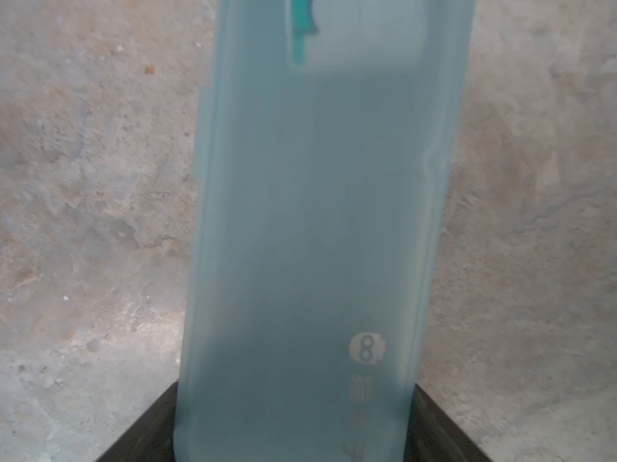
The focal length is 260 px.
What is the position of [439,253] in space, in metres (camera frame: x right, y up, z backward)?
(0.050, -0.008, -0.102)

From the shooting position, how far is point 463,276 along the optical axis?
103 millimetres

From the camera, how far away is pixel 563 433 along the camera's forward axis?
0.353 feet

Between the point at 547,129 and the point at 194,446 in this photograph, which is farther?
the point at 547,129

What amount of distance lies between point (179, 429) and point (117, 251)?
0.203 feet

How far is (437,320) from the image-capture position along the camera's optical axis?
103 millimetres

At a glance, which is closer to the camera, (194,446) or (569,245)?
(194,446)

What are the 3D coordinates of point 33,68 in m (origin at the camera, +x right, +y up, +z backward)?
(-0.099, 0.055, -0.090)

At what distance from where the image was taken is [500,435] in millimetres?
105

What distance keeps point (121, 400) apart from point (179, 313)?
0.039m

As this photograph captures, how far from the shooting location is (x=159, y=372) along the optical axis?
0.095m

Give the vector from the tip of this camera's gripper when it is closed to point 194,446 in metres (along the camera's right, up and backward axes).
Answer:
(-0.031, -0.010, 0.015)

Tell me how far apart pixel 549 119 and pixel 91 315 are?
0.186 meters

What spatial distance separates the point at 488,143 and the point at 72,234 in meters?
0.159

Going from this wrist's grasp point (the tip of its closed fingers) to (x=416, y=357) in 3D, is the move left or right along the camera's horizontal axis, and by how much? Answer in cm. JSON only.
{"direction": "right", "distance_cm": 4.7}

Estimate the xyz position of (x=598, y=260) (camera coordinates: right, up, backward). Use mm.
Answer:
(112, -11, -107)

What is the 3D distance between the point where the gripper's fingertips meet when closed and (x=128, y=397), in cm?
6.5

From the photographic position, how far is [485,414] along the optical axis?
0.105 m

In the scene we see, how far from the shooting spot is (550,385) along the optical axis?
0.107 m

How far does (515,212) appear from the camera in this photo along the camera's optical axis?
104mm

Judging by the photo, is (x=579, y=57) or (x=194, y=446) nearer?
(x=194, y=446)

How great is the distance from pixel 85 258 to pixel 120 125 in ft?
0.157

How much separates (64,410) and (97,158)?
0.300 ft

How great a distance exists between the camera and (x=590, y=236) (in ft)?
0.349
